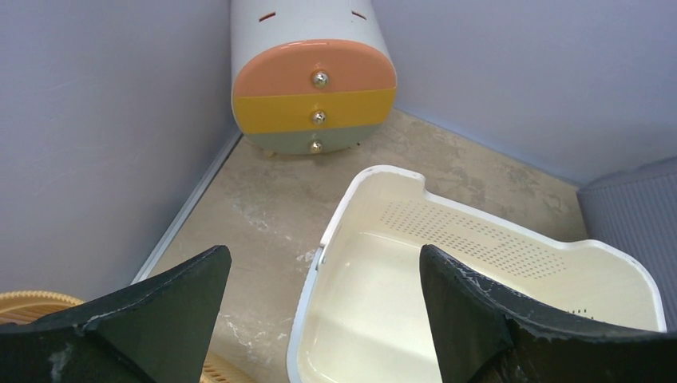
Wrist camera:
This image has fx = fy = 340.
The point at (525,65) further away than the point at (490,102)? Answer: nope
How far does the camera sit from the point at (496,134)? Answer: 26 inches
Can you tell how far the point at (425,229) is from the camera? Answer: 20 inches
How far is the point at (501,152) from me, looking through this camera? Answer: 26 inches
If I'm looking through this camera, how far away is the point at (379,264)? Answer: 22 inches
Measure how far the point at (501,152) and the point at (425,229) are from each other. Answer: 11 inches
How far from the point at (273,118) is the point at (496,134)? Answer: 17 inches
